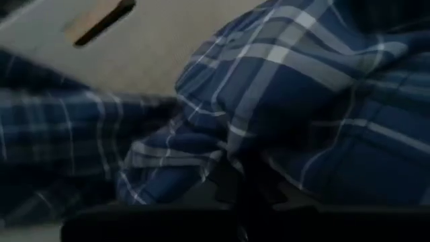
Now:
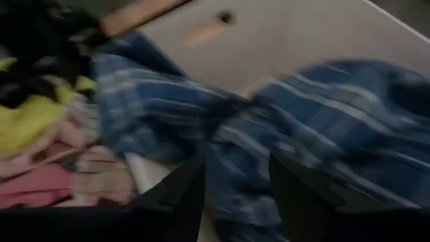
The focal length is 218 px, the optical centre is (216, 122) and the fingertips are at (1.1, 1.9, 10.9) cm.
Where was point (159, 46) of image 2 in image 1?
[22, 53]
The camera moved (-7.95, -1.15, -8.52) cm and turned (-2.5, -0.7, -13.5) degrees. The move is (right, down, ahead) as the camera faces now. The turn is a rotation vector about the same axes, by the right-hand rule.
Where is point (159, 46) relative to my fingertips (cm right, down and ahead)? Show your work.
Same point in image 1: (22, 53)
Lens distortion: small
Without the rotation = (22, 53) rotated by (2.5, 0.7, 13.5) degrees = (46, -1)
Parallax in x = 46 − 159 = -113 px
Pixels from centre = 46 − 216 = -170 px
Depth = (focal length × move right − pixels from centre × move ahead) / parallax = (218 × (-7.95) − (-170) × (-8.52)) / (-113) = (-1733.1 − 1448.4) / (-113) = -3181.5 / (-113) = 28.2 cm
Right of the camera = (x − centre x) × depth / focal length = (159 − 216) × 28.2 / 218 = -7.4 cm
Down from the camera = (y − centre y) × depth / focal length = (46 − 122) × 28.2 / 218 = -9.8 cm
From the fingertips = (right, down, depth) − fingertips = (-7.4, -9.8, 28.2) − (1.1, 1.9, 10.9) = (-8.5, -11.7, 17.3) cm
Would the fingertips close on that exact spot? no
